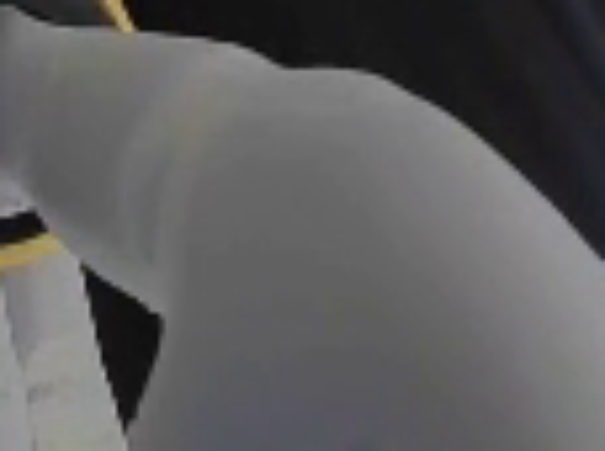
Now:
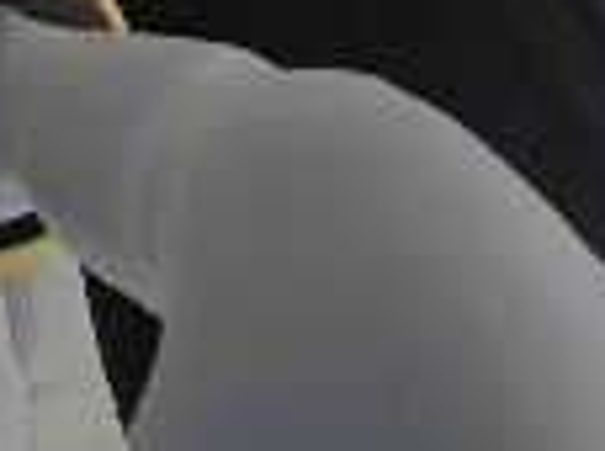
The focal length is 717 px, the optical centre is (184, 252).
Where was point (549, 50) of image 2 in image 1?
[538, 80]
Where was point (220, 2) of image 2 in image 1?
[217, 9]
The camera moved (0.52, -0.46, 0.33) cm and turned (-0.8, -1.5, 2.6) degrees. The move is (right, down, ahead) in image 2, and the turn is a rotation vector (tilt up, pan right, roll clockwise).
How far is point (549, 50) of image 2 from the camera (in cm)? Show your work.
In image 1: (538, 80)
Lens distortion: too large to triangulate
Depth by eye ≈ 88.9 cm
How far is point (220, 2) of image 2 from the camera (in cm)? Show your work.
In image 1: (217, 9)
Lens distortion: too large to triangulate
Depth by eye ≈ 58.8 cm
